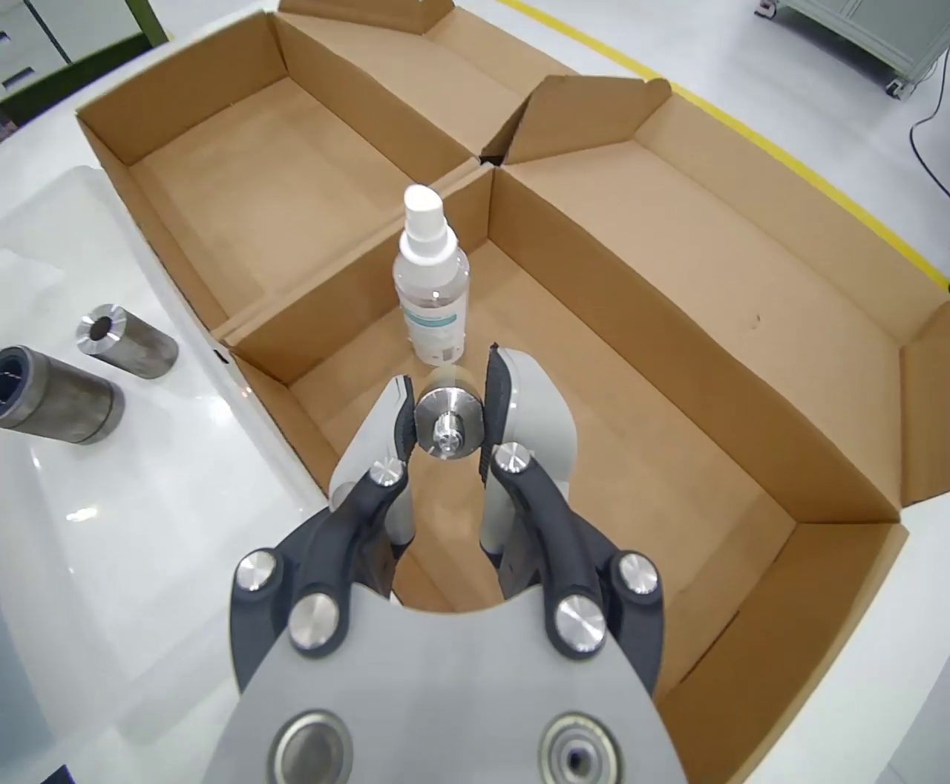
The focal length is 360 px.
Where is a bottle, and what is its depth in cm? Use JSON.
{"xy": [430, 270], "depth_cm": 16.3}
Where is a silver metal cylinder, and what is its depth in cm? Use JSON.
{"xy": [110, 333], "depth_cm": 21.9}
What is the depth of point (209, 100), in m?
0.347
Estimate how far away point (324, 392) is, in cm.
25.5
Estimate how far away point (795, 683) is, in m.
0.142
